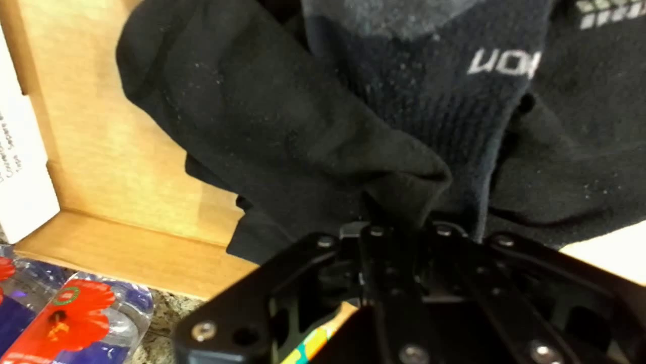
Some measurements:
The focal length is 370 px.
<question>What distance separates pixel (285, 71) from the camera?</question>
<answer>13.9 centimetres.</answer>
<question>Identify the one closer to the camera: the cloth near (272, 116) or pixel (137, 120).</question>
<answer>The cloth near (272, 116).</answer>
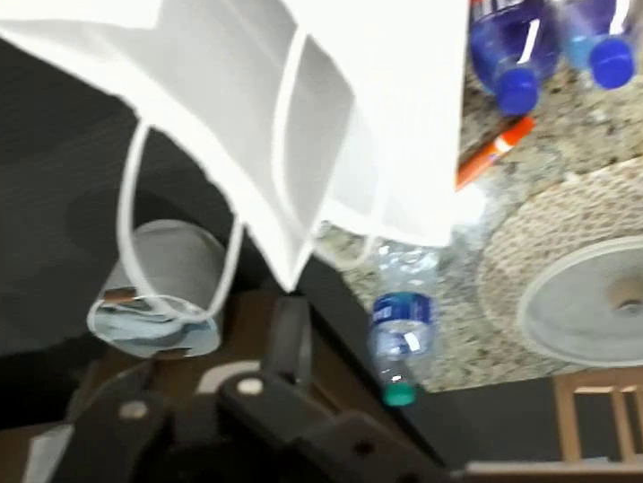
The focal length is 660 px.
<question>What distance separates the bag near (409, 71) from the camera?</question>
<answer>36.8 centimetres.</answer>
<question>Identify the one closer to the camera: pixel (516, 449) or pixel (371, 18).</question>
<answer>Pixel (371, 18).</answer>
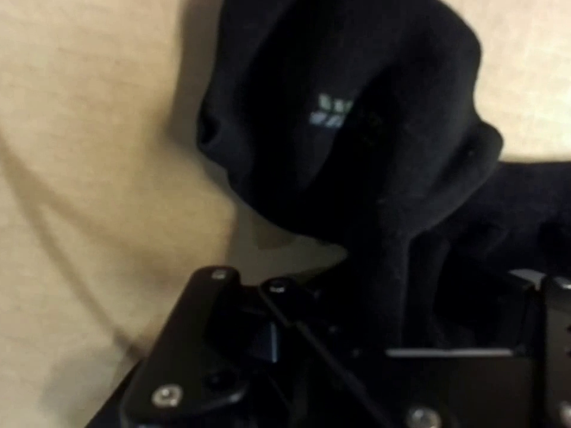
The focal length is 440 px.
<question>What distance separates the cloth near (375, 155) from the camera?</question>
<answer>12.2 centimetres.</answer>
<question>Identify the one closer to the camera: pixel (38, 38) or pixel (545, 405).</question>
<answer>Pixel (545, 405).</answer>
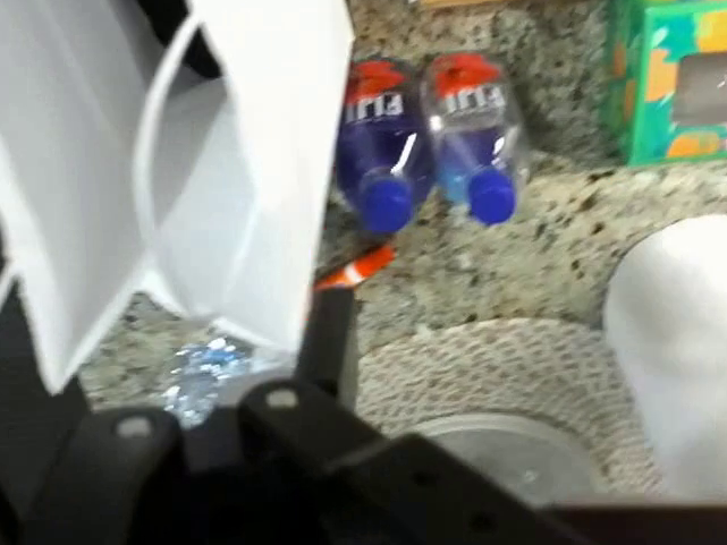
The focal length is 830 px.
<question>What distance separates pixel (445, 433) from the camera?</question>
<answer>70.1 centimetres.</answer>
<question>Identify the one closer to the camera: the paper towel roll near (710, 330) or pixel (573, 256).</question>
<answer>The paper towel roll near (710, 330).</answer>
